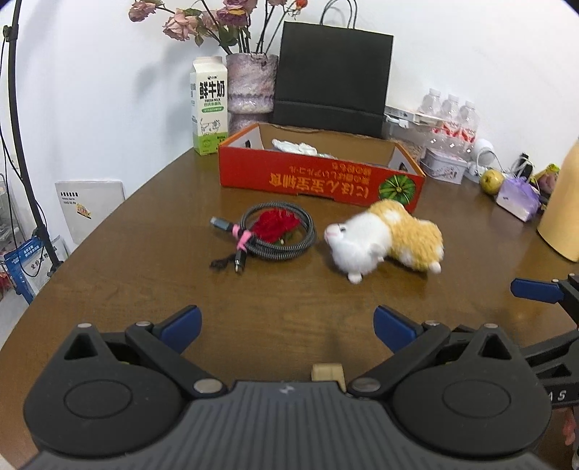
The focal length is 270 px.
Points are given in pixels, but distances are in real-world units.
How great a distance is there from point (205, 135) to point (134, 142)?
371 mm

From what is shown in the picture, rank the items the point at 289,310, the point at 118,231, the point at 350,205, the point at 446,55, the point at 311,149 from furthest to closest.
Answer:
the point at 446,55 → the point at 311,149 → the point at 350,205 → the point at 118,231 → the point at 289,310

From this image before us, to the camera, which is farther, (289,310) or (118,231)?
(118,231)

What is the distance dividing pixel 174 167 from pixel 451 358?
55.6 centimetres

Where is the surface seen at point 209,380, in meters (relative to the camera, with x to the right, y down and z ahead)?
(-0.020, 0.036, 0.061)

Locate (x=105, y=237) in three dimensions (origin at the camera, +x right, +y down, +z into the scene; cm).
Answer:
(-23.9, -0.5, 29.6)

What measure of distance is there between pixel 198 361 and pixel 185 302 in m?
0.06

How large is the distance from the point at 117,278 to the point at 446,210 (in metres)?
0.52

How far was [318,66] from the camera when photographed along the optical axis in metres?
0.50

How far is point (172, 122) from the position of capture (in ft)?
2.26

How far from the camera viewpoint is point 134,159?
0.76 m

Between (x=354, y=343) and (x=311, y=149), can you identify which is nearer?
(x=354, y=343)

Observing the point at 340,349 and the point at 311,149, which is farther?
the point at 311,149

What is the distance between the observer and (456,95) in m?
0.56

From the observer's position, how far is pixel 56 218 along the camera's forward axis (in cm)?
92.6

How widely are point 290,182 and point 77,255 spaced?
0.32 meters

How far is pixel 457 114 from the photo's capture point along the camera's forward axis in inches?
22.69

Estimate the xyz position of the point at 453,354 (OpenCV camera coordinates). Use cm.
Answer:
(6.1, 4.1, 7.9)

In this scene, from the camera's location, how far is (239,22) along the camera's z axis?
0.39 metres

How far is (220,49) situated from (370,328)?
726 millimetres

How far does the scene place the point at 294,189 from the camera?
41.2 centimetres

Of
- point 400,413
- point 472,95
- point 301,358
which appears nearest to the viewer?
point 400,413

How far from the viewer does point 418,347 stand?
3.00 inches
